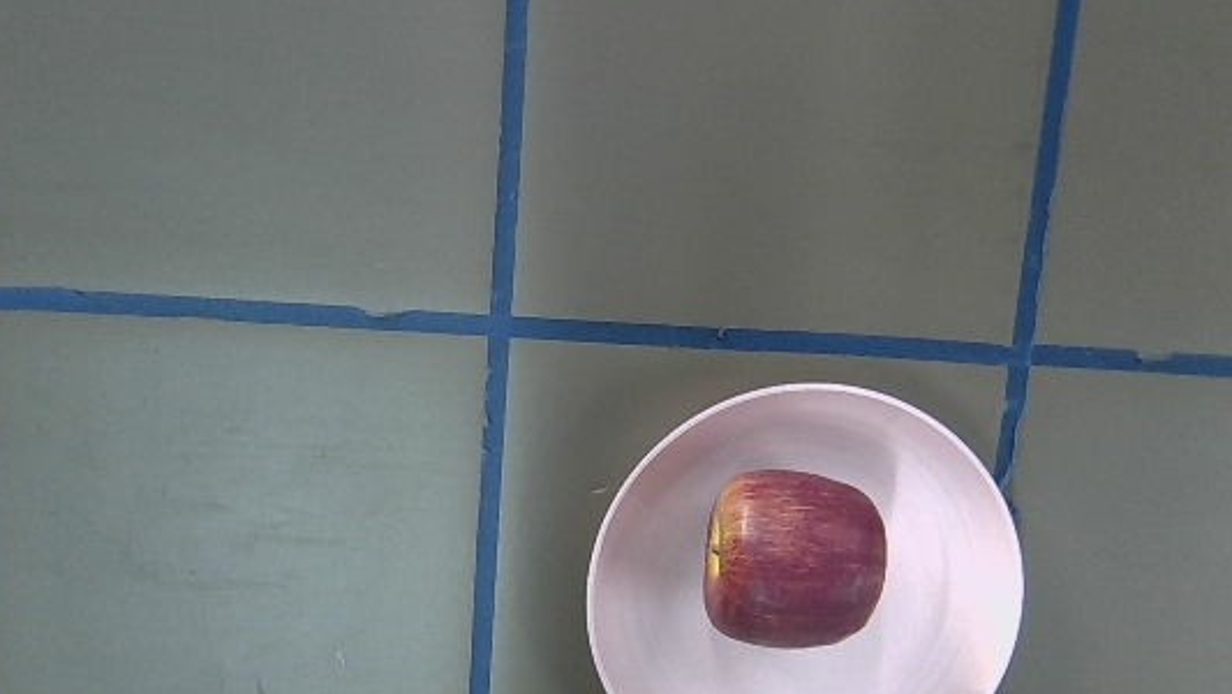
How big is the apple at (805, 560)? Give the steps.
Physical size ≈ 6.9 cm
Endpoints: (708, 552), (883, 567)
Size in the image = √((883 − 708)² + (567 − 552)²) = 176 px
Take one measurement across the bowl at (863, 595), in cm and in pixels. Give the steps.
Physical size ≈ 19.5 cm
Endpoints: (588, 595), (1022, 595)
Size in the image = 1022 − 588 = 434 px
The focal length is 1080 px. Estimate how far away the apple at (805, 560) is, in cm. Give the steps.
Distance = focal length × physical size ÷ size in the image = 1080 × 6.9 ÷ 176 = 42.3 cm
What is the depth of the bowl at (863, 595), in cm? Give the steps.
Distance = focal length × physical size ÷ size in the image = 1080 × 19.5 ÷ 434 = 48.5 cm
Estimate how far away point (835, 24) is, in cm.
46.6
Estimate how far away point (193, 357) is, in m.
0.486
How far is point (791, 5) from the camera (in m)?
0.464
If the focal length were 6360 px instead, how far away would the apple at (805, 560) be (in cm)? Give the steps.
Distance = focal length × physical size ÷ size in the image = 6360 × 6.9 ÷ 176 = 249.3 cm
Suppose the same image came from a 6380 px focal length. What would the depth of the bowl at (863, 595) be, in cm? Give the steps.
Distance = focal length × physical size ÷ size in the image = 6380 × 19.5 ÷ 434 = 286.7 cm
